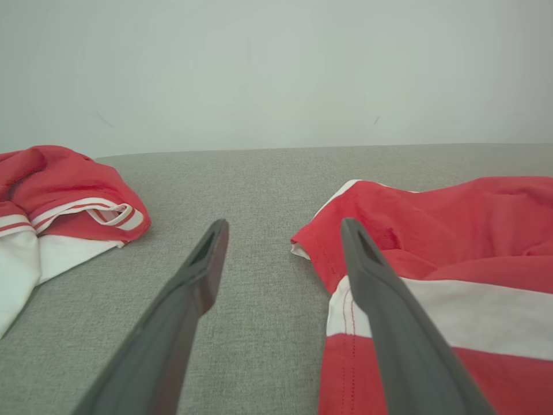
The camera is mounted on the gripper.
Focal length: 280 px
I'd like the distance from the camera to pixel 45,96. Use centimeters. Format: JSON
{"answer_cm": 59.9}
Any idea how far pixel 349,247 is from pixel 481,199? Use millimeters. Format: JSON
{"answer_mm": 231}
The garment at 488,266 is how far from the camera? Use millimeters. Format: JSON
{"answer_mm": 176}
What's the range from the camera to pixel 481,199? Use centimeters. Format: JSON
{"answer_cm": 25.5}
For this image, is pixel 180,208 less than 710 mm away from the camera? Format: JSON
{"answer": true}
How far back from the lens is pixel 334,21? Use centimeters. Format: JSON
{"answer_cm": 54.2}
